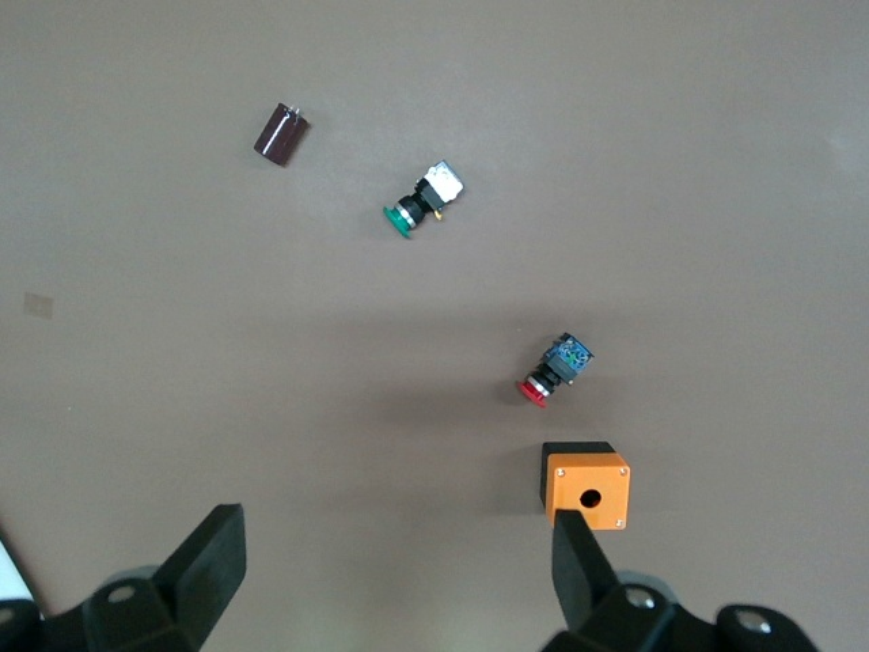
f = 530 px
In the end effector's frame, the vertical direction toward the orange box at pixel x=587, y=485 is down.
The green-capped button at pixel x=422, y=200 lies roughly 39.2 centimetres from the fingertips.
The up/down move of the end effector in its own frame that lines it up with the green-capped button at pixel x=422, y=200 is 14.2 centimetres up.
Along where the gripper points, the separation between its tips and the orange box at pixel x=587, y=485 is 35.2 centimetres.
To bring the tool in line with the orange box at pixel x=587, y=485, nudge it right.
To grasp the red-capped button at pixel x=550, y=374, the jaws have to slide right.
